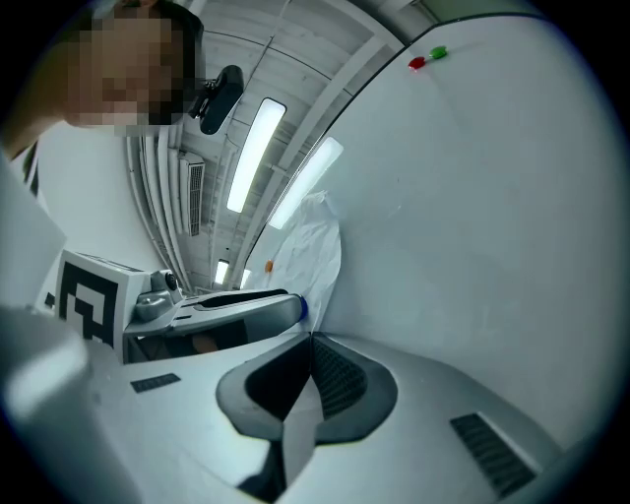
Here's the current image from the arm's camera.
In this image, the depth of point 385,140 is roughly 13 centimetres.
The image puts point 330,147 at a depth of 27 centimetres.
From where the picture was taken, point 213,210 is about 183 centimetres away.
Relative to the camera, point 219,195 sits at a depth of 151 centimetres.
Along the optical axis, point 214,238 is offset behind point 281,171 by 86 centimetres.
